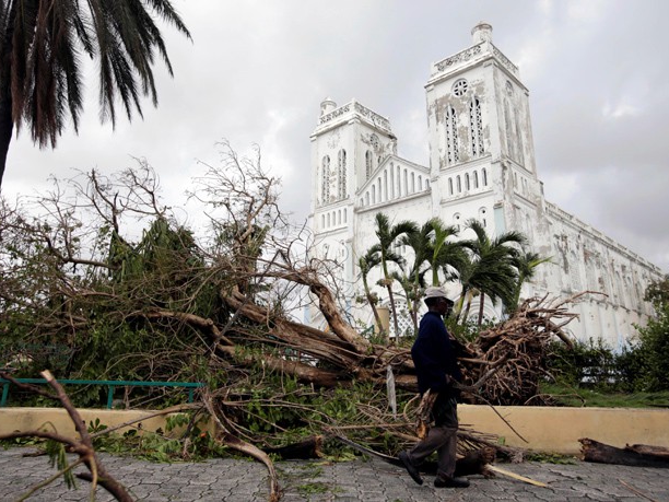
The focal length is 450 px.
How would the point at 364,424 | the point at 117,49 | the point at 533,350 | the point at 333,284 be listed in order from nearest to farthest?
the point at 364,424 → the point at 533,350 → the point at 333,284 → the point at 117,49

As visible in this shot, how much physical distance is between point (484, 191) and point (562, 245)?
27.1 feet

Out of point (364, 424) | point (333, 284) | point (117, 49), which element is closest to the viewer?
point (364, 424)

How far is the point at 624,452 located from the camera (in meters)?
4.84

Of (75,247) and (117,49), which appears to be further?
(117,49)

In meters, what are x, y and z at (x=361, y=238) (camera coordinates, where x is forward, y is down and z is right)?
(27.72, -0.73, 1.65)

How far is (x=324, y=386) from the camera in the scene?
21.9 feet

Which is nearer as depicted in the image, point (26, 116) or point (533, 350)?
point (533, 350)

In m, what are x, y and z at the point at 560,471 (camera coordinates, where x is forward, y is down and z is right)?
(4.40, 2.15, 2.20)

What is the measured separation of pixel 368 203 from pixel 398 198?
2356mm

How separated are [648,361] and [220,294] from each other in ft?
20.8

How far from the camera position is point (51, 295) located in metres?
6.76

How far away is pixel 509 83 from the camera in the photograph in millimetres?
24942

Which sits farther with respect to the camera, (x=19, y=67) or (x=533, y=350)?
(x=19, y=67)

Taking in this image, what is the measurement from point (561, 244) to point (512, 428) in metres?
25.3

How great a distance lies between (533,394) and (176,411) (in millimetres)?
4759

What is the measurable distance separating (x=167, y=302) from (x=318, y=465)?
11.7 feet

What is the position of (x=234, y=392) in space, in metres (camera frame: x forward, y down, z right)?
(5.27, 1.64, -1.17)

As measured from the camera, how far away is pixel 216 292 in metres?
7.10

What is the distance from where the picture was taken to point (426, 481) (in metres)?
3.97

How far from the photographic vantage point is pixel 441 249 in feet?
45.7

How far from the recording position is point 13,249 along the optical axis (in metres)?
7.31

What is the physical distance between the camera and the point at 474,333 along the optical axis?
8879 mm
